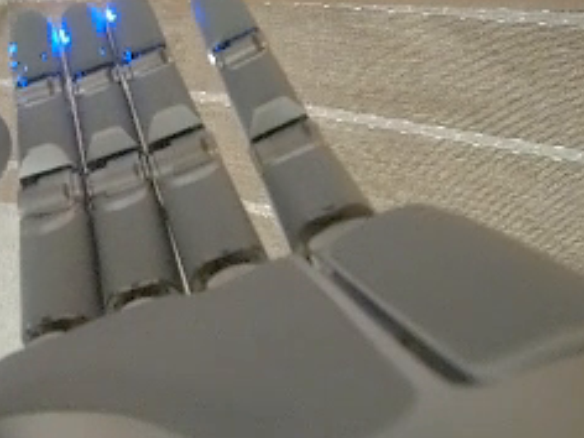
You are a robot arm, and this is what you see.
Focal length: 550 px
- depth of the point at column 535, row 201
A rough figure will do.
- approximately 628 mm
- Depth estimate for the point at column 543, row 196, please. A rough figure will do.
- approximately 627 mm
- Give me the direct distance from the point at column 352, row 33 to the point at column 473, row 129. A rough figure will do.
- approximately 142 mm
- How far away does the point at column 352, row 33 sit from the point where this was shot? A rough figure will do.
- approximately 623 mm
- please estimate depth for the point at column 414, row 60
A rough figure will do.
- approximately 621 mm
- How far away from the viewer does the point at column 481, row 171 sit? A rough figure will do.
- approximately 629 mm
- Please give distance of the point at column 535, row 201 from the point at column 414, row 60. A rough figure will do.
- approximately 160 mm
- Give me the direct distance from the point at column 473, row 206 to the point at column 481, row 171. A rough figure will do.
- approximately 31 mm
